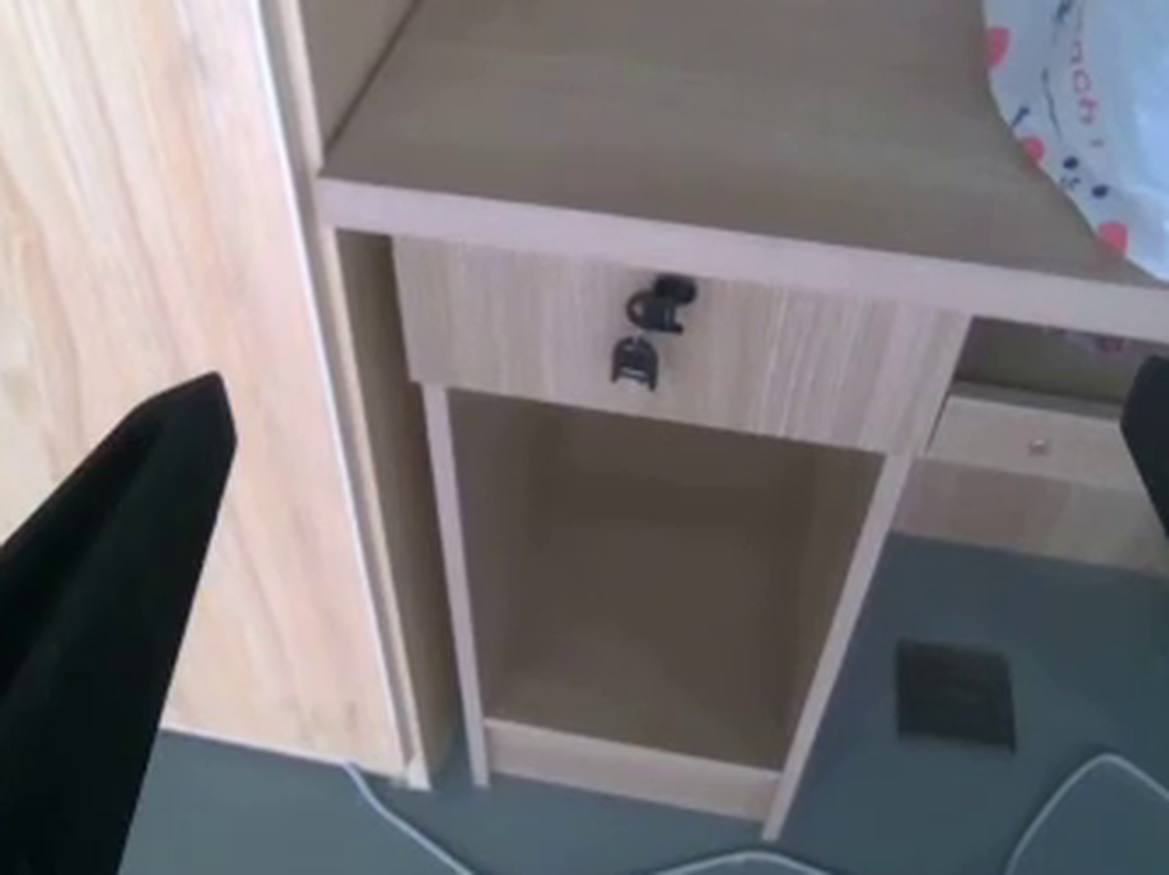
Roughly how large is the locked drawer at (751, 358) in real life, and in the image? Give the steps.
Physical size ≈ 27.3 cm
Opposite edges: (405, 309), (946, 386)
Size in pixels = √((946 − 405)² + (386 − 309)²) = 546 px
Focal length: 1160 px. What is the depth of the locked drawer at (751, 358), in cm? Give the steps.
Depth = focal length × physical size / size in pixels = 1160 × 27.3 / 546 = 58.0 cm
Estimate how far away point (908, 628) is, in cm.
113.6
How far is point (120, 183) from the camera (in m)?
0.547
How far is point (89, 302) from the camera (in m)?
0.610
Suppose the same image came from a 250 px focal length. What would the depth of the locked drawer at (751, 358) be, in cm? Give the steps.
Depth = focal length × physical size / size in pixels = 250 × 27.3 / 546 = 12.5 cm
